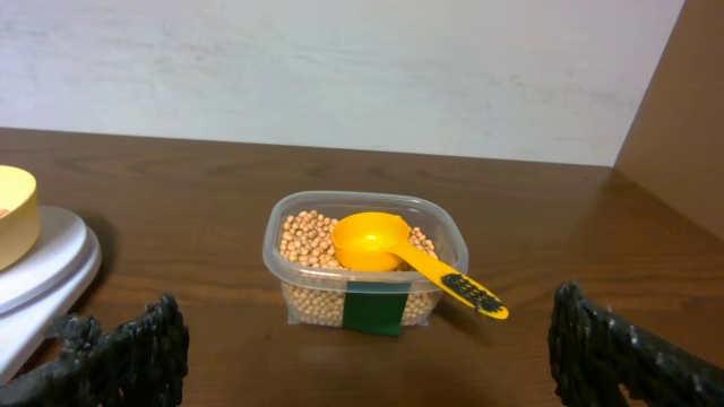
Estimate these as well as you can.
Query: how far away is the surface at (440, 271) from the camera in this shot
Give it in centimeters.
Result: approx. 25.5 cm
Query: Can you estimate how far the surface at (89, 386) is from the surface at (560, 321) (centimeters)?
Result: approx. 9.6 cm
Query: Tell me the distance from the viewpoint to the surface at (453, 207). Give it in centimeters.
Result: approx. 49.5 cm
Query: distance camera the surface at (679, 126)
Give it in centimeters.
Result: approx. 56.3 cm
Query: What is the distance between the camera and the surface at (689, 262) (centimeters)?
Result: approx. 44.4 cm
Query: Which is closest to the camera between the surface at (267, 340) and the surface at (560, 321)?
Result: the surface at (560, 321)
